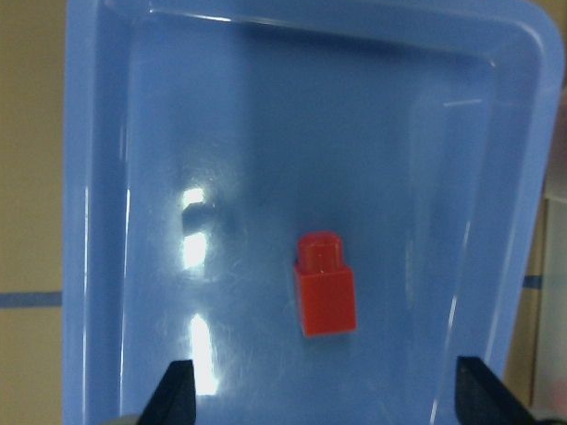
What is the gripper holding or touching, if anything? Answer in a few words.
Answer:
Nothing, it looks empty
Compute the depth of the small bright red plastic block at pixel x=326, y=297 in camera coordinates.
Answer:
Around 25.6 cm.
Where along the depth axis is the shallow rectangular blue plastic tray at pixel x=222, y=128, counting from the camera?
Answer:
I'd say 27.0 cm.
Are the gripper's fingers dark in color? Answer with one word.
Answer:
Yes
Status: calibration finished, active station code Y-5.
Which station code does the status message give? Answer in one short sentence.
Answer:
The active station code is Y-5.
the depth at pixel x=173, y=95?
Answer:
About 26.4 cm.
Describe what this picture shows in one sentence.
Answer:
A small red object lies in a blue tray on a brown surface, with two dark gripper fingers at the bottom edge of the view.
